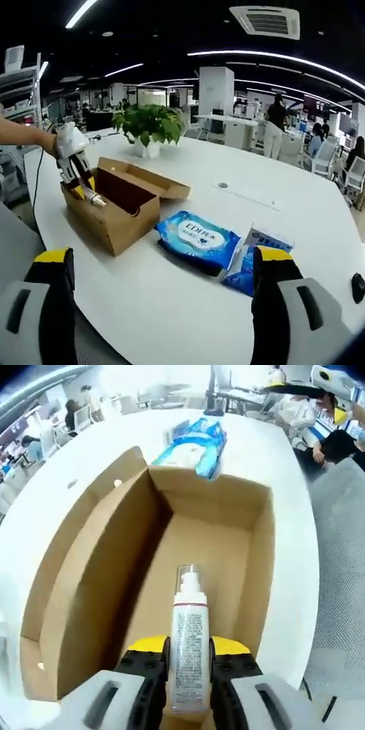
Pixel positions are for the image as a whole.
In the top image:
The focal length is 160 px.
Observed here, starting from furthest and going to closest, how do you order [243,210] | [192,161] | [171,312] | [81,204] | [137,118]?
[192,161] → [137,118] → [243,210] → [81,204] → [171,312]

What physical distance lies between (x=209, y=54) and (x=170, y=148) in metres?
4.488

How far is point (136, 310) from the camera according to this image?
0.681 feet

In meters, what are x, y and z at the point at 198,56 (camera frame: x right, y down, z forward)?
(0.646, -4.022, 3.984)

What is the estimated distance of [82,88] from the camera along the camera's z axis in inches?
179.98

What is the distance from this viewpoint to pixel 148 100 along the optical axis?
550.9cm

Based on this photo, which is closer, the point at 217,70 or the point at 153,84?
the point at 217,70

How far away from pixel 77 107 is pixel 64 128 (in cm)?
644.5

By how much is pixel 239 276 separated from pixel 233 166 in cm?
63.0

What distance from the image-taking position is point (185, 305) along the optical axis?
0.744 ft

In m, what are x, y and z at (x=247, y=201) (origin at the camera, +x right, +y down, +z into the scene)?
(0.229, 0.065, 0.528)

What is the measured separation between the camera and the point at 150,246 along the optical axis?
34.7 cm

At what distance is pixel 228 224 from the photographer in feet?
1.409

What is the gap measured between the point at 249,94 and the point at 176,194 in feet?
21.863

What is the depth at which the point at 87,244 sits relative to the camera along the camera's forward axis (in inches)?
12.61

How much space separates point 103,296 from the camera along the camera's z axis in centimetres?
21.8

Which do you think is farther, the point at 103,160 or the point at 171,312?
the point at 103,160
